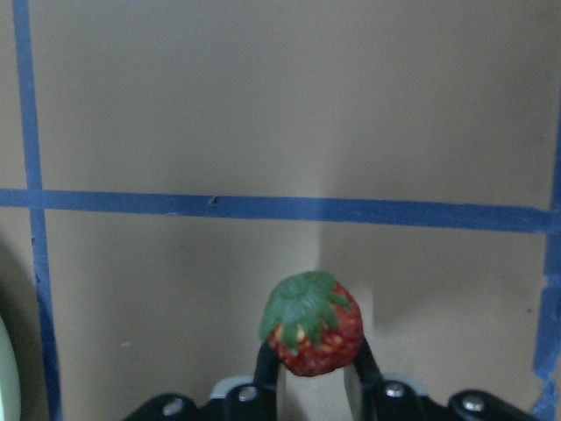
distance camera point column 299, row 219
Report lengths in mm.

173 millimeters

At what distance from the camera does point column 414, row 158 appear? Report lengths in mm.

157 millimeters

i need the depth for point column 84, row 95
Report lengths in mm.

192 millimeters

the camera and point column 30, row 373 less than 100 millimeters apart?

no

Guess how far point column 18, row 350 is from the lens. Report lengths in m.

0.224 meters

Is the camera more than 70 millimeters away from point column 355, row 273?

yes

